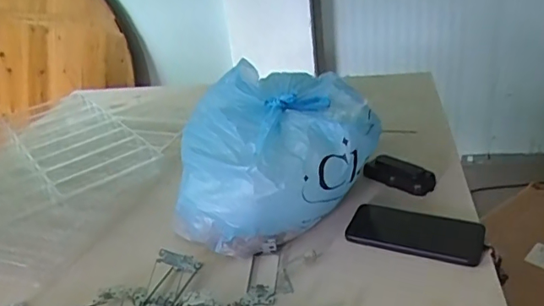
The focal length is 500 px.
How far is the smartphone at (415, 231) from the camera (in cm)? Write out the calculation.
Edge pixels: (350, 221), (484, 246)
Real size parallel to the image plane ≈ 18.0 cm
Apparent size = √((484 − 350)² + (246 − 221)²) = 136 px
Depth = focal length × real size ÷ apparent size = 500 × 18.0 ÷ 136 = 66.2 cm
